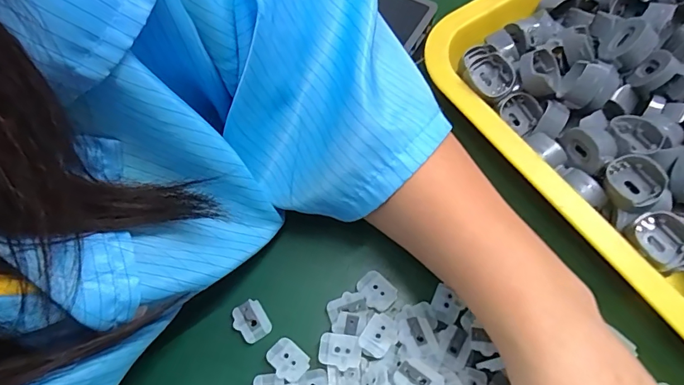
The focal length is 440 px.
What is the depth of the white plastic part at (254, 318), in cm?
23.7
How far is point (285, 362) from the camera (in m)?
0.23
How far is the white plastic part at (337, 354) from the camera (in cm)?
22.6
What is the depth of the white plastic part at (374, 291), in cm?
24.5
